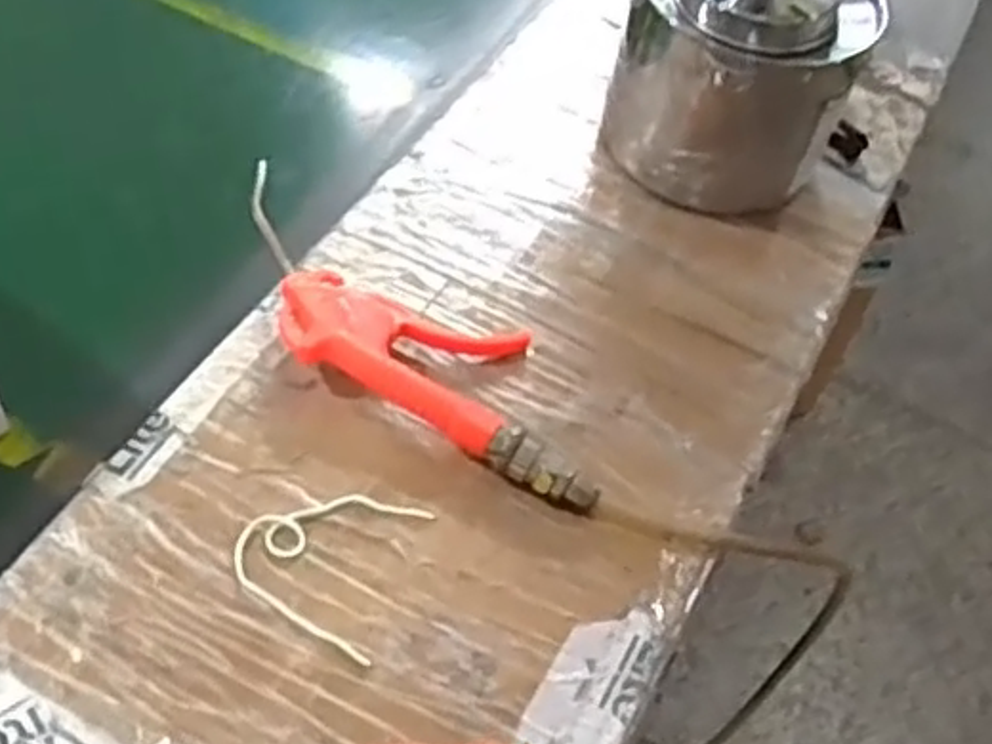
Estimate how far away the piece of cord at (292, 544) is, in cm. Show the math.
Edges: (234, 578), (435, 518)
Physical span ~ 9.4 cm
Span in pixels = sqrt((435 - 234)**2 + (578 - 518)**2) = 210 px
Focal length ~ 1110 px
Depth = focal length * physical span / span in pixels = 1110 * 9.4 / 210 = 49.7 cm
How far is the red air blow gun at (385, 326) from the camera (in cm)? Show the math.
Edges: (260, 160), (590, 514)
Physical span ~ 24.7 cm
Span in pixels = sqrt((590 - 260)**2 + (514 - 160)**2) = 484 px
Depth = focal length * physical span / span in pixels = 1110 * 24.7 / 484 = 56.6 cm
